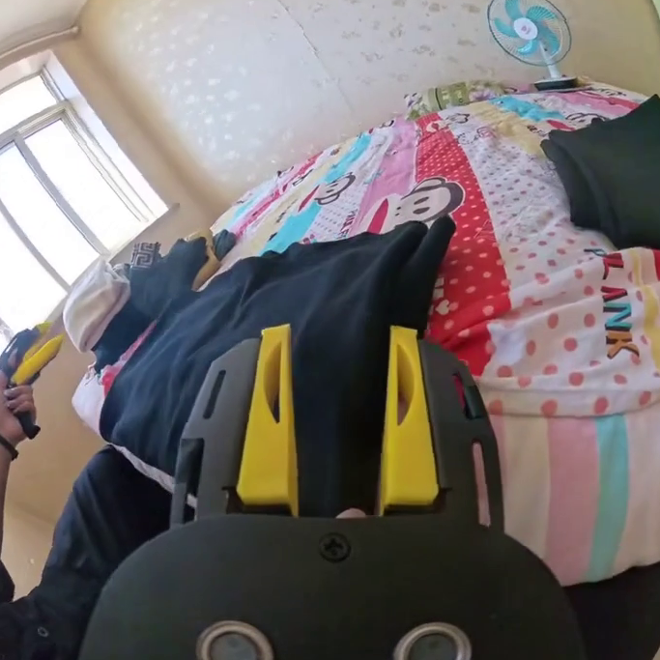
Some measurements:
- Which is nearer to us in this shot, pixel x=514, y=223 or pixel x=235, y=250?
- Pixel x=514, y=223.
- Seen from the camera, which is farther off, pixel x=381, y=210 or pixel x=250, y=238?
- Pixel x=250, y=238.
- pixel x=267, y=478 further than 4 inches from cam
Return a boolean.
- False
- Give me the depth of pixel x=228, y=149. Round it.
- Approx. 60 inches.
- What distance is there between pixel x=235, y=250 and pixel x=267, y=478? Round it.
- Approx. 29 inches.
